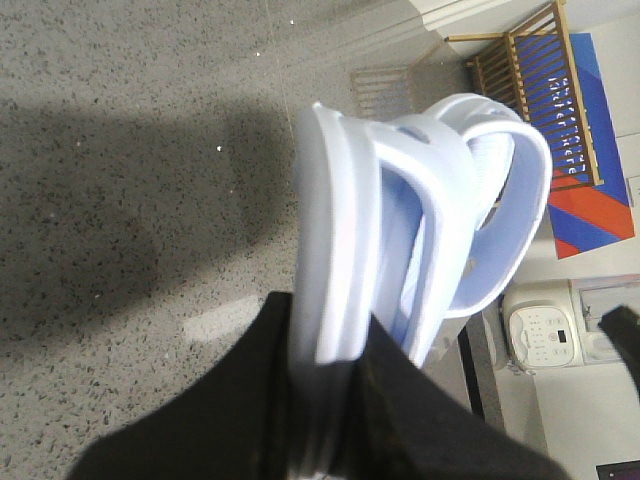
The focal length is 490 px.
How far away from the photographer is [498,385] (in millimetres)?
1124

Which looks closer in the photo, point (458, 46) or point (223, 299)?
point (223, 299)

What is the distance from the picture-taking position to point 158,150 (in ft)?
1.002

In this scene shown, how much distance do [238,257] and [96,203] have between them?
0.391 feet

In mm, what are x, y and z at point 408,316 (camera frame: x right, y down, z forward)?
(30, 33, 166)

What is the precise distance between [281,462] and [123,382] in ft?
0.656

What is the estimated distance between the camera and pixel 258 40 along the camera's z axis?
0.441 m

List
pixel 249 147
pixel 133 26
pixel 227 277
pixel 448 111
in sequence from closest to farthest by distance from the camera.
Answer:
1. pixel 448 111
2. pixel 133 26
3. pixel 227 277
4. pixel 249 147

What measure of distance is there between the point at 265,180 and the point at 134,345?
182 millimetres

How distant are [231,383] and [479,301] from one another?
0.162 m

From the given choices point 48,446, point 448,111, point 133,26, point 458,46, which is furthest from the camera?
point 458,46

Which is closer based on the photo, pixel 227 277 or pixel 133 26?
pixel 133 26

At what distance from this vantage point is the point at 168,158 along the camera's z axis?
0.312m

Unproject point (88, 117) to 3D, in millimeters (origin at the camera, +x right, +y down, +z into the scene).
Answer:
(-124, -54, 264)

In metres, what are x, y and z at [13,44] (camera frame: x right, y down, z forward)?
(-0.146, -0.082, 0.234)

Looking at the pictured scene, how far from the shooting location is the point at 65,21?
0.860 feet

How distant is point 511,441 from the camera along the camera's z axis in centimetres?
6.6

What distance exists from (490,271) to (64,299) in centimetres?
19.9

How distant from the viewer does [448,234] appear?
139 millimetres

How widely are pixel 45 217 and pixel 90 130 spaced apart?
56 mm

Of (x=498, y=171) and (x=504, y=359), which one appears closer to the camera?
(x=498, y=171)

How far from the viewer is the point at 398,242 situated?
0.160 meters

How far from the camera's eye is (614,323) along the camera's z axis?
0.408m
